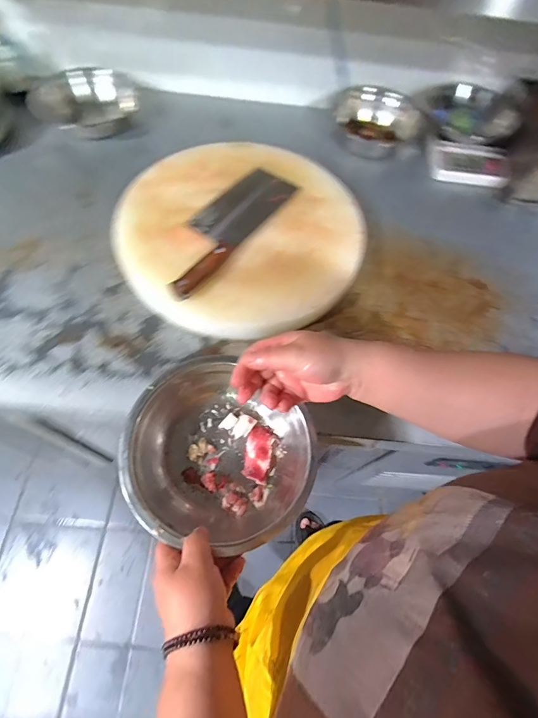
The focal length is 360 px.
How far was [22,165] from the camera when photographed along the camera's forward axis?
2.329ft

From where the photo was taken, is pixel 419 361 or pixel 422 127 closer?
pixel 419 361

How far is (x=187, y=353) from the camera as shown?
1.829ft

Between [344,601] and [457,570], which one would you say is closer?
[457,570]

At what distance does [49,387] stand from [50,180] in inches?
18.21

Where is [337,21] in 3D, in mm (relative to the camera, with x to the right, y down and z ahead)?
(134, -663, 706)

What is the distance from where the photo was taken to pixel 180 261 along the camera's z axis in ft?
1.874

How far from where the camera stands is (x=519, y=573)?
0.603 feet

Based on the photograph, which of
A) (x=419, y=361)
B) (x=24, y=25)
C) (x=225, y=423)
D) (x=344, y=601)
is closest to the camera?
(x=344, y=601)

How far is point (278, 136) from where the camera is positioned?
2.759 ft

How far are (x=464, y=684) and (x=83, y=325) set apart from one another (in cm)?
59.3

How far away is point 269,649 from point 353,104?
3.249 feet

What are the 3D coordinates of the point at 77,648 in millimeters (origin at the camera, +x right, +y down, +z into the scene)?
(-550, 832, 1031)

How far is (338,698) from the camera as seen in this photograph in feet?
0.578

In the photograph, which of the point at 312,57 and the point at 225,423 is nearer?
the point at 225,423

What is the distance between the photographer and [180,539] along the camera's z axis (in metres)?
0.350

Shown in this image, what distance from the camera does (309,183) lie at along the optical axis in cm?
67.5

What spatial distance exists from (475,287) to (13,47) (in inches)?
43.12

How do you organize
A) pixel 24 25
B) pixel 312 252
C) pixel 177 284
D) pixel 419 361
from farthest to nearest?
pixel 24 25 > pixel 312 252 > pixel 177 284 > pixel 419 361

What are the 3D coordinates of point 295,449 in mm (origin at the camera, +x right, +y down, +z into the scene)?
(34, 116, 457)

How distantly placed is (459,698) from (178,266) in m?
0.555

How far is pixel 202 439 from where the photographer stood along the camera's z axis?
431 millimetres

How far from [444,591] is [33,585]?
1368mm
